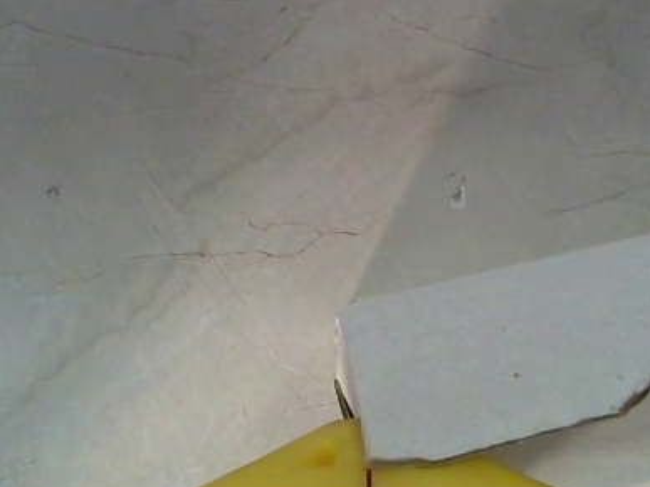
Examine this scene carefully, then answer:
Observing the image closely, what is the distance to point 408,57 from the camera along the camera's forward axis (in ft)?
0.739

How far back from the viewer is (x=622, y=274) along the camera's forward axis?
0.098 m

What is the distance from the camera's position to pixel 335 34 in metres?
0.226

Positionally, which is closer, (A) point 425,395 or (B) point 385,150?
(A) point 425,395

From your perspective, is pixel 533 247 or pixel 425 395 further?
pixel 533 247

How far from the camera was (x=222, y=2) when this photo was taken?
22.7 cm

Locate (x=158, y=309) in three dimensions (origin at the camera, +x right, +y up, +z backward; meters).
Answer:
(-0.055, -0.022, -0.224)

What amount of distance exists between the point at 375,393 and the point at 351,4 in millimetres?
173

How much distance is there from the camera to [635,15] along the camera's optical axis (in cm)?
22.4

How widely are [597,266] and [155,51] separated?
177 millimetres

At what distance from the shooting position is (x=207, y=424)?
0.728 feet

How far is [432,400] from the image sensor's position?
87 mm

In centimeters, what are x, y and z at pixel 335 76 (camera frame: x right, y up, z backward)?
(0.4, 5.8, -22.6)

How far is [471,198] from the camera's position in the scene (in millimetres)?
223

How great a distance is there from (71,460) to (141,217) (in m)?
0.082

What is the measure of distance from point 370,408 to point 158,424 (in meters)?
0.153

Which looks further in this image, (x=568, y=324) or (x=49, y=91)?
(x=49, y=91)

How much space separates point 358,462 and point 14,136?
0.636ft

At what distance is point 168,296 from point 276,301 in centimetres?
3.6

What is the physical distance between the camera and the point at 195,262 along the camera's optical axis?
0.224 m

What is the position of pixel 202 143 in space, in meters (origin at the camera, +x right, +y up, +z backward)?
(-0.041, 0.034, -0.226)
